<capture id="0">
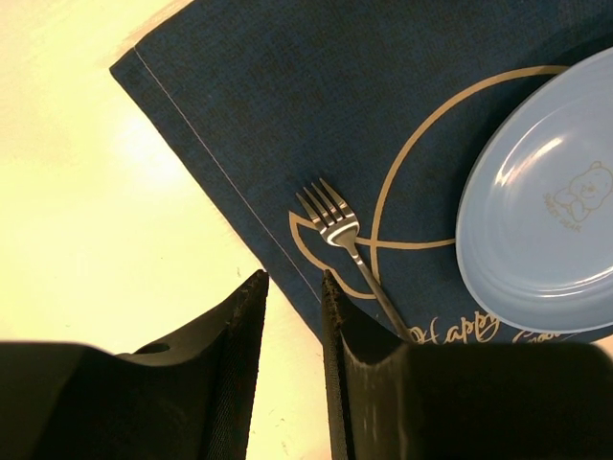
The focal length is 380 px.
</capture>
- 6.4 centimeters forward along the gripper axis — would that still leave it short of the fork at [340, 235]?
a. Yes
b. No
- a.
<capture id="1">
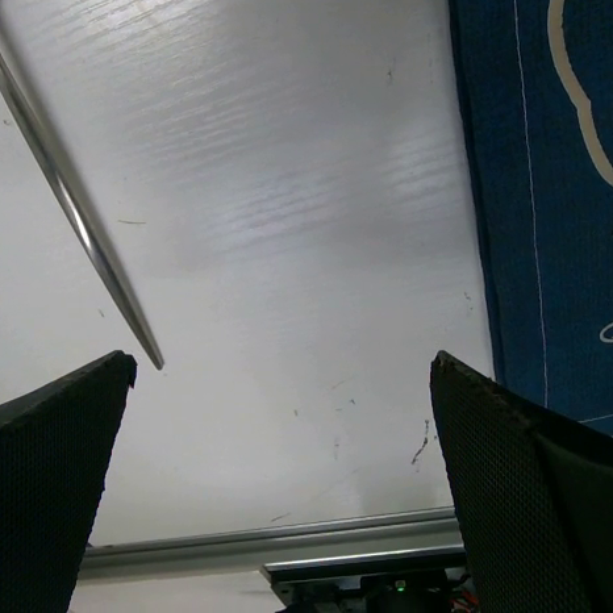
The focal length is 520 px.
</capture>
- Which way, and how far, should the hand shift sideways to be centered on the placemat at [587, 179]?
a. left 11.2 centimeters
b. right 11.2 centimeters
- b.
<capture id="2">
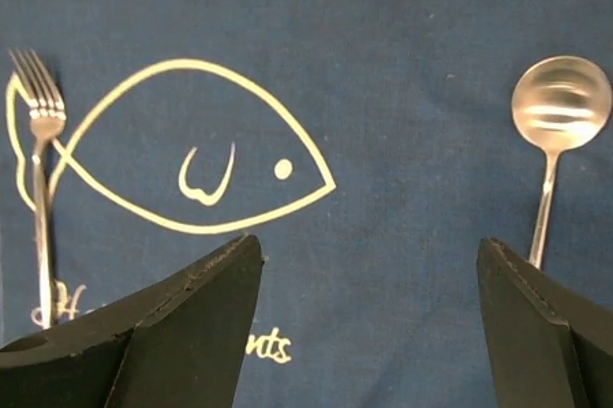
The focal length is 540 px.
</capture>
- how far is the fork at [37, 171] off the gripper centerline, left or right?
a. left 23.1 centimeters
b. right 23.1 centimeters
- a.
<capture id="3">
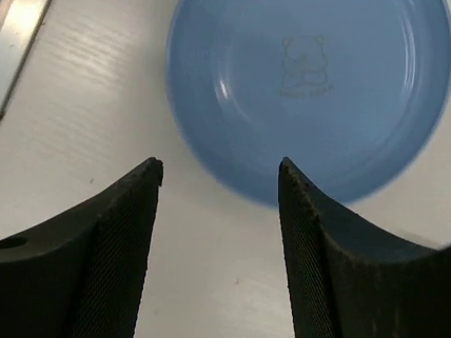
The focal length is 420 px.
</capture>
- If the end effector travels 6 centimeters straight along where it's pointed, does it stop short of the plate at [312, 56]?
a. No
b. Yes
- b.
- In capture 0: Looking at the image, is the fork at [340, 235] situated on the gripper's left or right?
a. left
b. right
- b.
